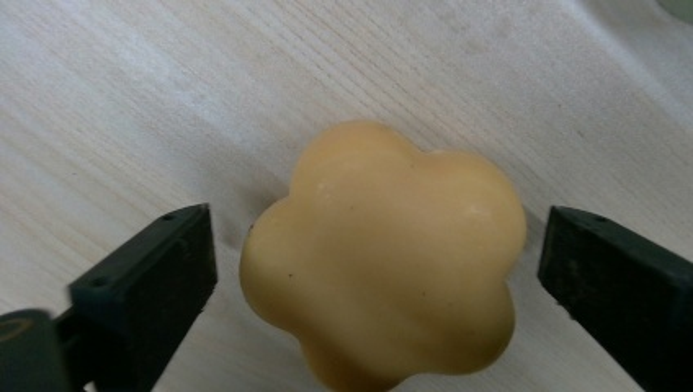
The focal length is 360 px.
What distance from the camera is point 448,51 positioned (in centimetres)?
9.4

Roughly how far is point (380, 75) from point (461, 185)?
0.040 metres

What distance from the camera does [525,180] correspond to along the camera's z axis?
10.3 centimetres

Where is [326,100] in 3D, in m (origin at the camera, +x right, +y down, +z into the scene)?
(-0.005, -0.026, 0.099)

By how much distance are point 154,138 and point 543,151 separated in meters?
0.112

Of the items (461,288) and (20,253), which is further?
(20,253)

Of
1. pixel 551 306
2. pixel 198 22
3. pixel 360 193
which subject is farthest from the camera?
pixel 551 306

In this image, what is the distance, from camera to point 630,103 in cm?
9.6

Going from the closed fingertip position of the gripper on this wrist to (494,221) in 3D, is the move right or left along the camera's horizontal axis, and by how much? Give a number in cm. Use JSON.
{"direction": "right", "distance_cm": 2.2}

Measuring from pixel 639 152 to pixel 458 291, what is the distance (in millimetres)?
72

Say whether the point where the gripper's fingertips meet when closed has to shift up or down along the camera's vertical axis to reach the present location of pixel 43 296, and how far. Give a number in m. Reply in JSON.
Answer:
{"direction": "down", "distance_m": 0.028}

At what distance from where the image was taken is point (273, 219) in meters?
0.077

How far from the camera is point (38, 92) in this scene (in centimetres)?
10.2

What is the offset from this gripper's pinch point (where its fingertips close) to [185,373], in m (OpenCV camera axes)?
(-0.067, 0.058, 0.017)

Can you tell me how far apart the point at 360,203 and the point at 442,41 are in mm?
52

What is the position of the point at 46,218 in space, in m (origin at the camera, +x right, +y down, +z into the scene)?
(-0.096, 0.007, 0.113)

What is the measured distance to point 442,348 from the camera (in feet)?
0.257

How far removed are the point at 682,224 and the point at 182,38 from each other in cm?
15.3

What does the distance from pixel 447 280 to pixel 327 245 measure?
2.6 centimetres

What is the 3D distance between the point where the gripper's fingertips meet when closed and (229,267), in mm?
49

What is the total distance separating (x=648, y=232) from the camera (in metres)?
0.106

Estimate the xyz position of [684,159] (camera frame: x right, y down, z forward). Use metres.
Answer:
(0.095, -0.010, 0.099)

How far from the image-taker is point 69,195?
0.362ft

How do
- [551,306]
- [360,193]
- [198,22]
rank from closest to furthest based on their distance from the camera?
[360,193]
[198,22]
[551,306]

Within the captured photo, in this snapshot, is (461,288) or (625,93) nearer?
(461,288)

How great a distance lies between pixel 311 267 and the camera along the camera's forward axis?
75 mm

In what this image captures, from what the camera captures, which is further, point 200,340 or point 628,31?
point 200,340
